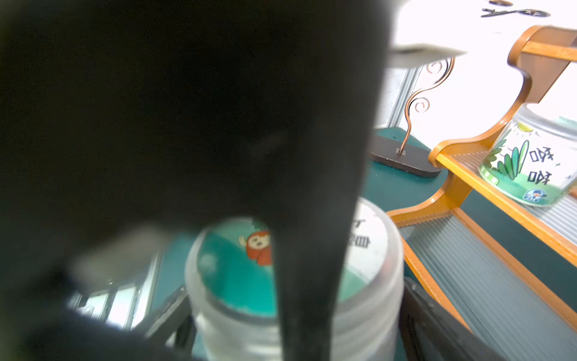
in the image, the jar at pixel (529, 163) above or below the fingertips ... above
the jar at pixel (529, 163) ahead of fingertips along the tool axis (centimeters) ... 15.1
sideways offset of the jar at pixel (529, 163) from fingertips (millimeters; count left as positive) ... -266
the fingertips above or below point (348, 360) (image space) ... above
